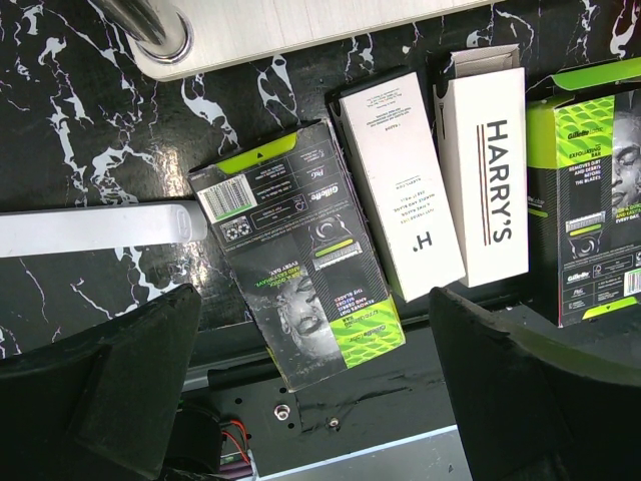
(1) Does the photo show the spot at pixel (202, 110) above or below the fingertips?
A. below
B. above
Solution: B
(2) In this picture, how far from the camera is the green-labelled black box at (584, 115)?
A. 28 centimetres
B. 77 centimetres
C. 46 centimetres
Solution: A
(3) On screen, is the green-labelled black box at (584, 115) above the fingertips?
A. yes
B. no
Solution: A
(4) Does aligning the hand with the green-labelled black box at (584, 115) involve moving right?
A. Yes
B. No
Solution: A
